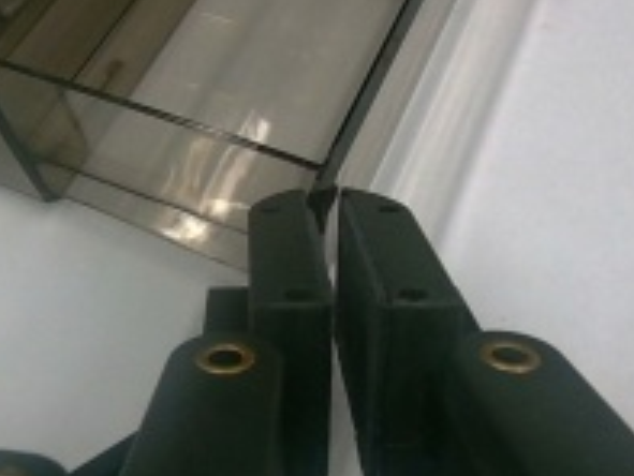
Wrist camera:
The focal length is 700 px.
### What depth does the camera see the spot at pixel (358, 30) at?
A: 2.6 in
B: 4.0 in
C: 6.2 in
C

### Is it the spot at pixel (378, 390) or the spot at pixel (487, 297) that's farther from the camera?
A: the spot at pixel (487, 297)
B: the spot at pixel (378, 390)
A

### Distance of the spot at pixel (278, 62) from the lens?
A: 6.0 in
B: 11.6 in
A

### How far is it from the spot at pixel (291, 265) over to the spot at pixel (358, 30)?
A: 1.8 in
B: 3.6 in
B

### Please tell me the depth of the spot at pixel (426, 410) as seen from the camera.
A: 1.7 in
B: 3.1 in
B

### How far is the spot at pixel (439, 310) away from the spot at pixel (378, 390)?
0.5 in

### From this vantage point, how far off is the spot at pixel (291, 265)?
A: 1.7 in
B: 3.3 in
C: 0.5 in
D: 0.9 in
B

